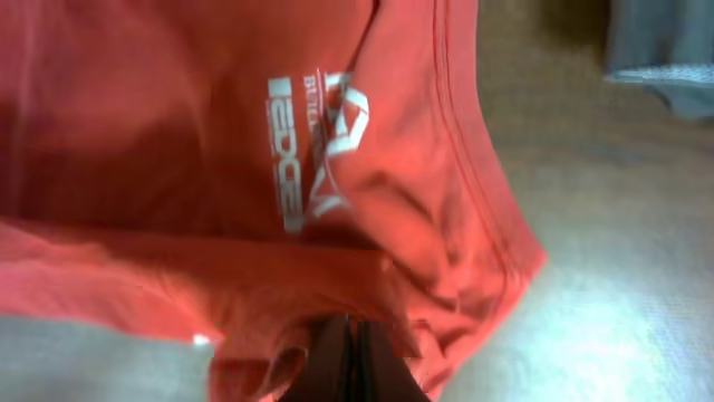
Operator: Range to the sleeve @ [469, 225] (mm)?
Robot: approx. 212 millimetres
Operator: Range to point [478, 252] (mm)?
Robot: approx. 214 millimetres
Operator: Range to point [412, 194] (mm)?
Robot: approx. 209 millimetres
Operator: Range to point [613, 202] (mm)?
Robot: approx. 201 millimetres
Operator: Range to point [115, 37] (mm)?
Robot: approx. 237 millimetres
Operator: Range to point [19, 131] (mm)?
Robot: approx. 257 millimetres
